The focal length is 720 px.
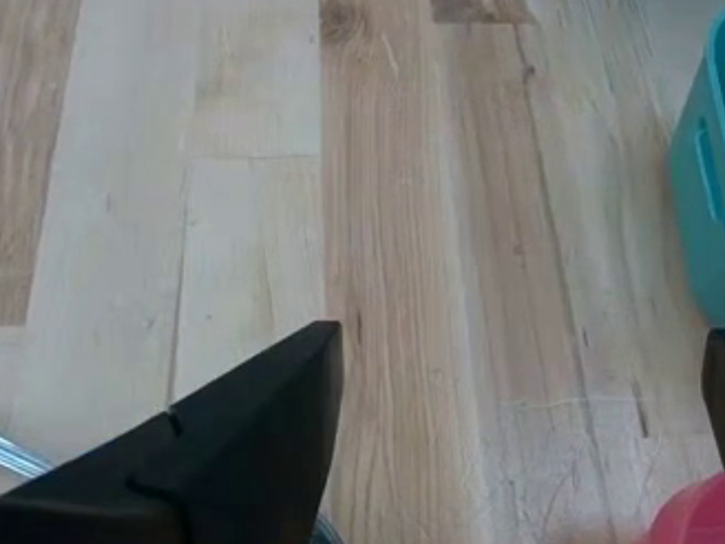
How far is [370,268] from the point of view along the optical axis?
23.1 centimetres

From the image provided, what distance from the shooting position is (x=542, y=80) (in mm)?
262

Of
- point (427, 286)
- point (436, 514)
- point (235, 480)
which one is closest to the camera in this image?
point (235, 480)

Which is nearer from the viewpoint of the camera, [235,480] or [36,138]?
[235,480]

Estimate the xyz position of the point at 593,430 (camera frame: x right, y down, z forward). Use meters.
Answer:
(0.069, 0.047, 0.210)

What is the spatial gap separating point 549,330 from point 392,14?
0.138m

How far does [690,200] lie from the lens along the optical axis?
216mm

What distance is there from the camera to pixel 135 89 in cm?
26.0

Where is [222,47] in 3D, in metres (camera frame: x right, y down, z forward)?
(-0.050, -0.082, 0.268)

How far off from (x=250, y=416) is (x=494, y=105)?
0.204 m

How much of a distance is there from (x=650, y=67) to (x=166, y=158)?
0.598ft

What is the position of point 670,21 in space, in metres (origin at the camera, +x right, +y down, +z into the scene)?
(0.126, -0.102, 0.274)

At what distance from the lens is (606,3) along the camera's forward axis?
0.910ft

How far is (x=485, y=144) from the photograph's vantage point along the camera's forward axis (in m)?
0.250

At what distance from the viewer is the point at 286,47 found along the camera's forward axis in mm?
268

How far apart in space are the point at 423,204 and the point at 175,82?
0.324ft

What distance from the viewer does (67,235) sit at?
9.34 inches

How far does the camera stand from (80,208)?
241mm

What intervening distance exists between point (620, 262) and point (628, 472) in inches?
2.68

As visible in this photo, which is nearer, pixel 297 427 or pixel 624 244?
pixel 297 427

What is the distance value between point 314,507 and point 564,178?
17.8 cm

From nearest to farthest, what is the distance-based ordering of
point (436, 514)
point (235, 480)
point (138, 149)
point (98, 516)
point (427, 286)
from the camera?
point (98, 516)
point (235, 480)
point (436, 514)
point (427, 286)
point (138, 149)

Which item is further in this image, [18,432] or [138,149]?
[138,149]
